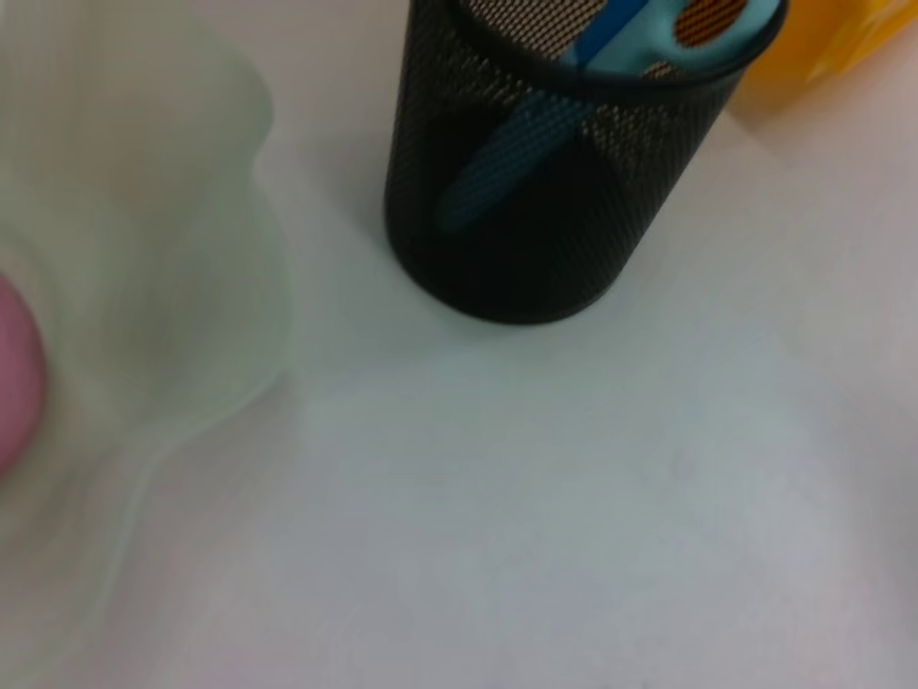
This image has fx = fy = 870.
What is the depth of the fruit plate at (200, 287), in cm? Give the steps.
Real size ≈ 6.5 cm
Edge pixels: (43, 344), (287, 344)
Size in the image = 287 - 43 = 244 px
Distance = focal length * real size / size in the image = 870 * 6.5 / 244 = 23.2 cm
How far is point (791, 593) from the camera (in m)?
0.24
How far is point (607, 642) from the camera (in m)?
0.23
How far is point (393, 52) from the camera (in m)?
0.31
